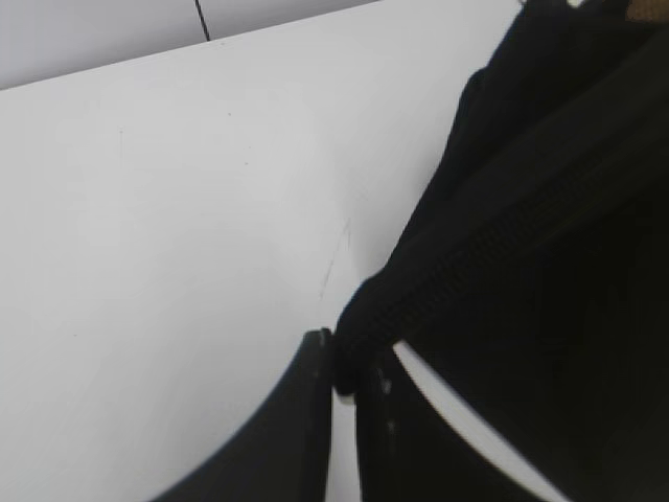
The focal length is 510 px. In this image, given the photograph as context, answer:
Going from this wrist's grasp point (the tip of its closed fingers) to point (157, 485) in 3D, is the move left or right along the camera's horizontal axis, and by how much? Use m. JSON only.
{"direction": "left", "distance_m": 0.084}

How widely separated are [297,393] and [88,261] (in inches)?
10.15

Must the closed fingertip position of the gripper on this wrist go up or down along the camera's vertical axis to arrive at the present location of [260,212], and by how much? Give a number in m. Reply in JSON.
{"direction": "up", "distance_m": 0.045}

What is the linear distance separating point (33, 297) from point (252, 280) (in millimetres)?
124

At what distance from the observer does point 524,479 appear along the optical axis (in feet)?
0.765

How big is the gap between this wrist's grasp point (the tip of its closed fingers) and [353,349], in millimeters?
17

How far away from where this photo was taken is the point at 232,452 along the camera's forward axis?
73 mm

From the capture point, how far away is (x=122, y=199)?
329mm

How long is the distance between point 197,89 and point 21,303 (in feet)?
0.608

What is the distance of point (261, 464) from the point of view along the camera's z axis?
0.226 ft

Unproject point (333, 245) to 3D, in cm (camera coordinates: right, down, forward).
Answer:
(0.0, 0.7, 30.3)

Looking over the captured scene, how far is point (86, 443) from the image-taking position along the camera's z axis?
0.251 metres

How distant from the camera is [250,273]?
0.296 metres

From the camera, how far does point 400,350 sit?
26.8cm

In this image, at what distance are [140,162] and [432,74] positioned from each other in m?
0.213

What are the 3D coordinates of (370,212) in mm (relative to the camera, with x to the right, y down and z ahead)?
(22, -13, 314)

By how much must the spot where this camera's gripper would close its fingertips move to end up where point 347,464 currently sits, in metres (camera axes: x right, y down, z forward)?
(0.004, 0.075, 0.120)

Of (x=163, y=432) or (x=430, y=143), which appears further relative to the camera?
(x=430, y=143)

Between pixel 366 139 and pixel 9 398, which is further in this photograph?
pixel 366 139

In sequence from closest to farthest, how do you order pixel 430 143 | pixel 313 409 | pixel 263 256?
pixel 313 409 < pixel 263 256 < pixel 430 143

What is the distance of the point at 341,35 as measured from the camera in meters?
0.404

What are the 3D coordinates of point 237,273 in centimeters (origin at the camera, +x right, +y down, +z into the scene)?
(-5.6, 2.3, 29.6)

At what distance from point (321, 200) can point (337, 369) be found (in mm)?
222

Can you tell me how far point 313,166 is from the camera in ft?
1.099

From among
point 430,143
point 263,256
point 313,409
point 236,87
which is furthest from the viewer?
point 236,87

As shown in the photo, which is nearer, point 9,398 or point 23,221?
point 9,398

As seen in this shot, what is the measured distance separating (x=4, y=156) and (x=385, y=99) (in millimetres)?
264
